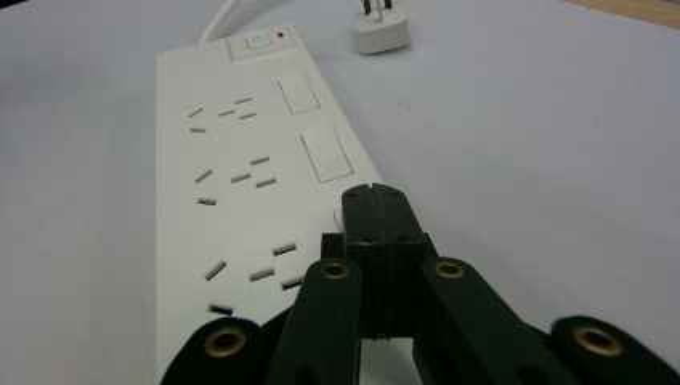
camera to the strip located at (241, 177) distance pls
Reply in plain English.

Close to 137 mm.

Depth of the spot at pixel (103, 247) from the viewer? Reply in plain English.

Estimated at 150 mm.

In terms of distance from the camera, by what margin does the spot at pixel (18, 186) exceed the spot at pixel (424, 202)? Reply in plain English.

Close to 25 mm.

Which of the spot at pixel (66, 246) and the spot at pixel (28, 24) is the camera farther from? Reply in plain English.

The spot at pixel (28, 24), by depth.

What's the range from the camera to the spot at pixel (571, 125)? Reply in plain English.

The camera is 176 mm from the spot at pixel (571, 125).

